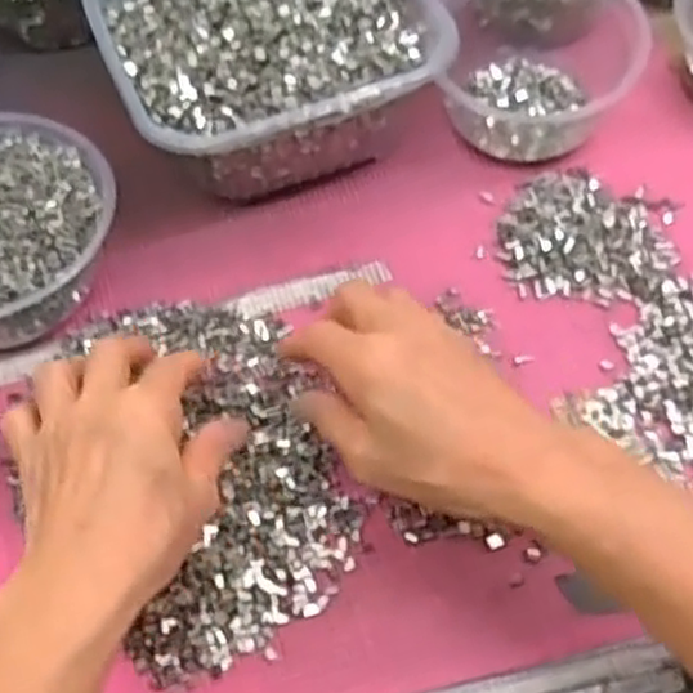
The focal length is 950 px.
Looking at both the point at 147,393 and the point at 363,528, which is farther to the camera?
the point at 363,528

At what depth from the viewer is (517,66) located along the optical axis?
573 millimetres

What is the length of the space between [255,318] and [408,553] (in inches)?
5.83

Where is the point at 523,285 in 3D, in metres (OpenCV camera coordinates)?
(0.092, -0.032, 0.504)

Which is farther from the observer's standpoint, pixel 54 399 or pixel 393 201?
pixel 393 201

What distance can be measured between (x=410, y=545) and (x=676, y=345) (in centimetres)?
16.8

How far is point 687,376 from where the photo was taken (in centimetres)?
46.7

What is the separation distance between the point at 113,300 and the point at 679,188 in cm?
31.5

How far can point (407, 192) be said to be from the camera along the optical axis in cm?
54.5

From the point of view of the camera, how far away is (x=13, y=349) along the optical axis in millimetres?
484

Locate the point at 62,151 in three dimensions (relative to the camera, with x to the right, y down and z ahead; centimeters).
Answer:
(-14.8, -10.1, 49.1)

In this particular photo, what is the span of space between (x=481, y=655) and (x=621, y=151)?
298 mm

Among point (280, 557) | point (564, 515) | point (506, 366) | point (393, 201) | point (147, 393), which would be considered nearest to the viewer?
point (564, 515)

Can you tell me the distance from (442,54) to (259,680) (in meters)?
0.322

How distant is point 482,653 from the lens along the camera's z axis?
0.405 meters

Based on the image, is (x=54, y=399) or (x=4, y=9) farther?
(x=4, y=9)

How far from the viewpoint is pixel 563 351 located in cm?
48.4

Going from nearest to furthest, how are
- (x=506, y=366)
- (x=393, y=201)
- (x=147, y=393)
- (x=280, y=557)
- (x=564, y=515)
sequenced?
(x=564, y=515) < (x=147, y=393) < (x=280, y=557) < (x=506, y=366) < (x=393, y=201)

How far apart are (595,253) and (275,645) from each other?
0.850 feet

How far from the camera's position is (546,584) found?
0.414m

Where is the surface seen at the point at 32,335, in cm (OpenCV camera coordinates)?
(-16.0, -0.6, 47.8)

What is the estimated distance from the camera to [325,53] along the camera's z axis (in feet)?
1.638

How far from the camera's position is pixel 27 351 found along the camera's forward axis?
0.488 metres
